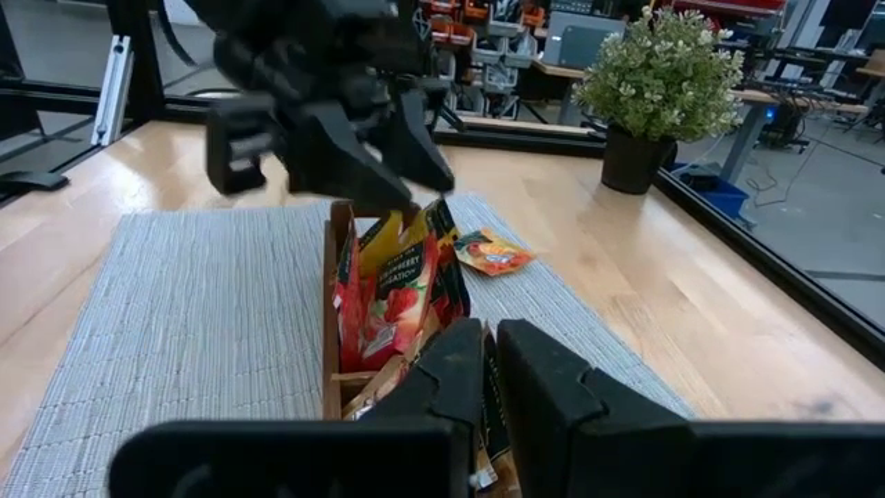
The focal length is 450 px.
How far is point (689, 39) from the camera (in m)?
0.49
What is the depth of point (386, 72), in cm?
31.0
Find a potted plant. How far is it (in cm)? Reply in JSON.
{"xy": [656, 85], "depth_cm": 49.5}
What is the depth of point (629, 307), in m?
0.38
